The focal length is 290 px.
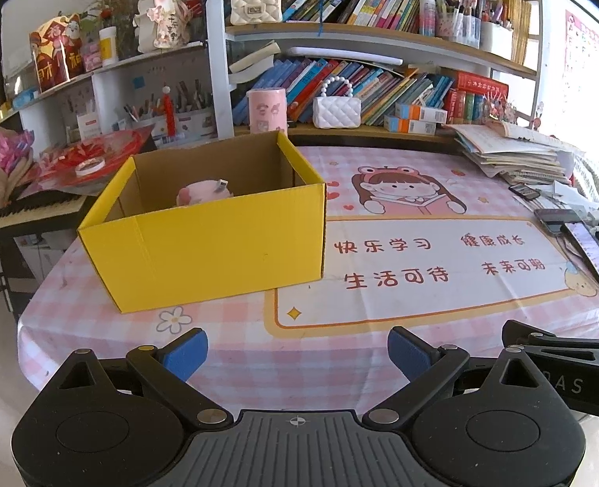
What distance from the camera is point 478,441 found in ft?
0.14

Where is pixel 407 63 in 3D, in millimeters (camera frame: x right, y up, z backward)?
(339, 574, -754)

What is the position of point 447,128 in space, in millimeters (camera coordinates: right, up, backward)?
(399, 317, -683)

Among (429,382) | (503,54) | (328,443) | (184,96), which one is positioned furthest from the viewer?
(184,96)

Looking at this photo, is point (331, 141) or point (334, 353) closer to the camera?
point (334, 353)

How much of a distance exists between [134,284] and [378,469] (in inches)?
11.44

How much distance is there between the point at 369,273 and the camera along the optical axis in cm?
33.8

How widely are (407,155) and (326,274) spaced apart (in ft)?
1.68

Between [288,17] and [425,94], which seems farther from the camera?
[425,94]

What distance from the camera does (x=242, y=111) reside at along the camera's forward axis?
75.1 cm

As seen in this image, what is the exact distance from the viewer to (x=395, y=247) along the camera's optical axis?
380mm

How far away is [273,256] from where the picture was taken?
289 millimetres

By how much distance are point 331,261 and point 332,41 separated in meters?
0.70

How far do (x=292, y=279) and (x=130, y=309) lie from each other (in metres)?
0.19

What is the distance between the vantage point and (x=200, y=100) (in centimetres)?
81.9

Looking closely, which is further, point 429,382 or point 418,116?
point 418,116

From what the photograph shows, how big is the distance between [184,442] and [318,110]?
2.462 feet

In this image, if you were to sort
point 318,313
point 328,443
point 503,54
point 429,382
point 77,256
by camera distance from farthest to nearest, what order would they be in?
point 503,54, point 77,256, point 318,313, point 429,382, point 328,443

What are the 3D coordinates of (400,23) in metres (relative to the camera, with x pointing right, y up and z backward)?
(0.273, 0.606, -0.602)

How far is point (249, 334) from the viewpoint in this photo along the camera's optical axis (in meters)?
0.27

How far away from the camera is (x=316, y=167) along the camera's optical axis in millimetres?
607

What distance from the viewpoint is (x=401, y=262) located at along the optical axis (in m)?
0.35

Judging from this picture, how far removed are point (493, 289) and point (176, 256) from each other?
0.37 metres
